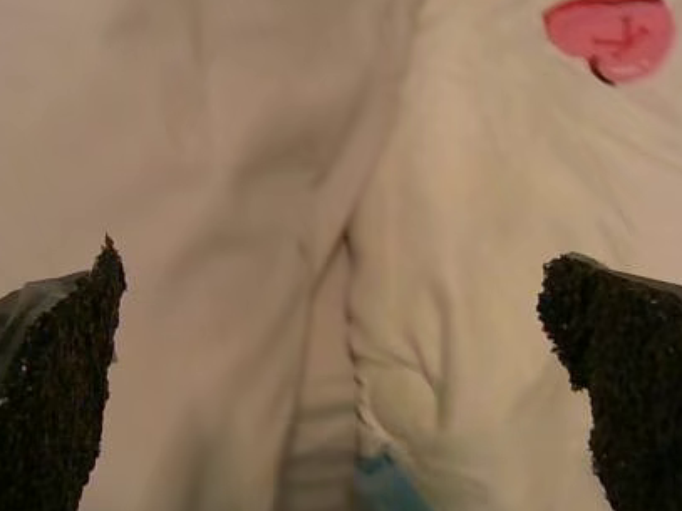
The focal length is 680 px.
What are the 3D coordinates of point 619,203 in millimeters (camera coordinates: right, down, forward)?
(120, -23, 306)

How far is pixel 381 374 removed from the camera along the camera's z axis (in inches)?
11.08

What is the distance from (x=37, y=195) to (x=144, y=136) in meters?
0.041

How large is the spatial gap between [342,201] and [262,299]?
2.87 inches

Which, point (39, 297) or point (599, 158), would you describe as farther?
point (599, 158)

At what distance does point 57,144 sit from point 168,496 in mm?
119

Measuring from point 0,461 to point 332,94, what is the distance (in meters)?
0.259

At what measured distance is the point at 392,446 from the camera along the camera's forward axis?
0.907ft

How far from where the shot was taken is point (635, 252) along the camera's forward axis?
294mm

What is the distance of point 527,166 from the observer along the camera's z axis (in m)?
0.317

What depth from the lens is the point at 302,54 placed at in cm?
29.3

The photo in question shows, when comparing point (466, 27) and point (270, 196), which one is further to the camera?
point (466, 27)

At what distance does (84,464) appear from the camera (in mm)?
88

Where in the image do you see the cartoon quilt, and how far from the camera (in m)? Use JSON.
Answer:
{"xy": [527, 170], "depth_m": 0.316}

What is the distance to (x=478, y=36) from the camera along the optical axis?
0.363 metres

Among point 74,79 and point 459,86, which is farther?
point 459,86

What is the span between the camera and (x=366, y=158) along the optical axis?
1.040ft

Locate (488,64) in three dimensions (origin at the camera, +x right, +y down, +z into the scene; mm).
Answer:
(75, -98, 352)
